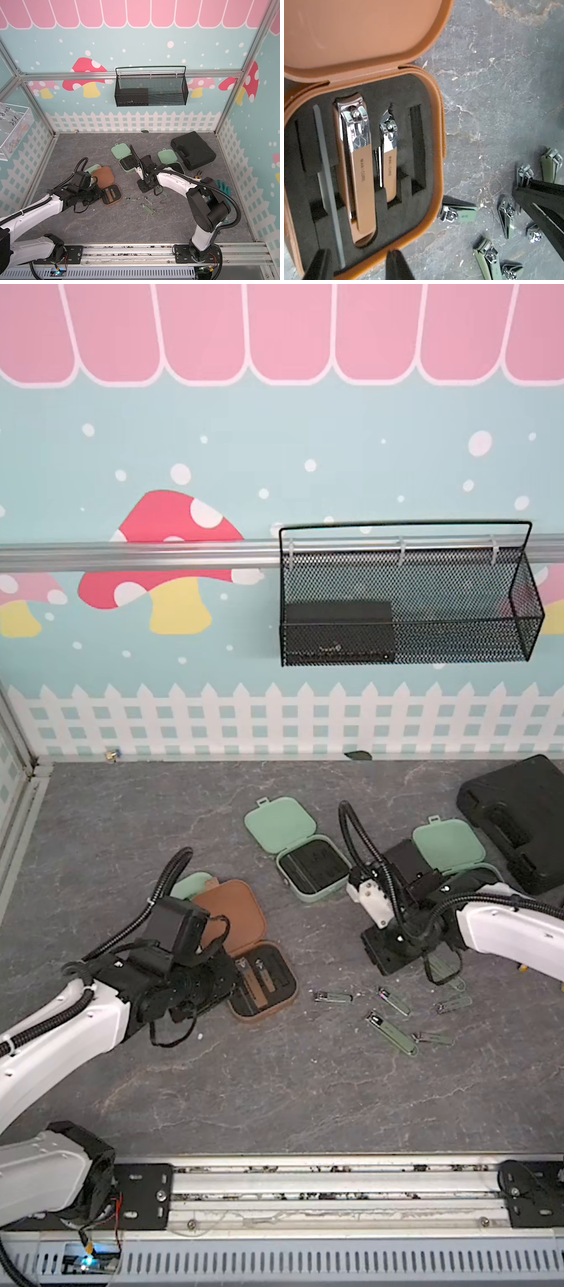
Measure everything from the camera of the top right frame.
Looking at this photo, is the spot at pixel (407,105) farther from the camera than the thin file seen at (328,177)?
yep
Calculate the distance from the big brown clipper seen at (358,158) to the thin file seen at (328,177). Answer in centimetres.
1.8
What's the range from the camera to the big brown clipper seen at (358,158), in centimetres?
13.0
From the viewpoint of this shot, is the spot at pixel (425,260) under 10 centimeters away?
nope
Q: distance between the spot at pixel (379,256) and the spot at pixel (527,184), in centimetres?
20.4
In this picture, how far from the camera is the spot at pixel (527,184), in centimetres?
31.3
